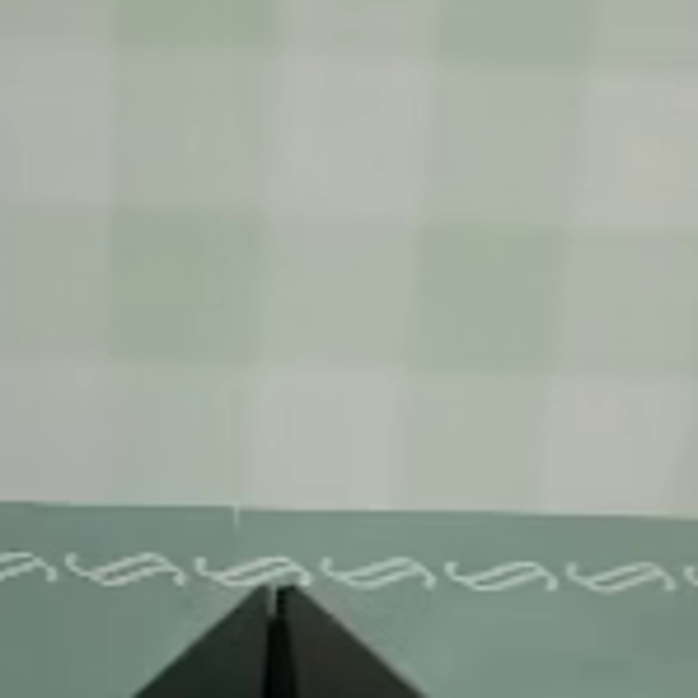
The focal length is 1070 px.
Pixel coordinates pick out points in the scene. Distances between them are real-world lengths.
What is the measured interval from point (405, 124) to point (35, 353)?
0.119 m

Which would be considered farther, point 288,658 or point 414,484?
point 414,484

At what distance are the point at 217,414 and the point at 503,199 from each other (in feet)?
0.326

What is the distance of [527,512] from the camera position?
324mm

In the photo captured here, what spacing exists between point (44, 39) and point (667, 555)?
23.4 cm

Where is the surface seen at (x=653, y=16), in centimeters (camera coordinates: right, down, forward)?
(8.0, -8.8, 29.8)

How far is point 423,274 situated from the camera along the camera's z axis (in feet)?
0.998

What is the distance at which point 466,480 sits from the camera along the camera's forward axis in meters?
0.319

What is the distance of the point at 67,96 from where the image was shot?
11.07 inches

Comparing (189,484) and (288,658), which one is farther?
(189,484)

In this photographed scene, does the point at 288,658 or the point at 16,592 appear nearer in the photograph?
the point at 288,658

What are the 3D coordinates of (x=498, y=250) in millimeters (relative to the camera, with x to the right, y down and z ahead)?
(42, -27, 306)

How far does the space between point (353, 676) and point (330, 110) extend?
0.587ft

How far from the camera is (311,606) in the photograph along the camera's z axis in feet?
0.596

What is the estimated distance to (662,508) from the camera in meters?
0.331

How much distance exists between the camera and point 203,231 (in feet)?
0.961

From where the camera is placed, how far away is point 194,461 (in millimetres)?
304

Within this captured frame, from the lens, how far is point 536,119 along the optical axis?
0.299 metres

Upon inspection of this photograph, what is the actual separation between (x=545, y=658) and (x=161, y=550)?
0.124 meters

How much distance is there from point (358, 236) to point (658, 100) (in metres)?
0.089

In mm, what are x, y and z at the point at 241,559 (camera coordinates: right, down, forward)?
(-32, 63, 314)
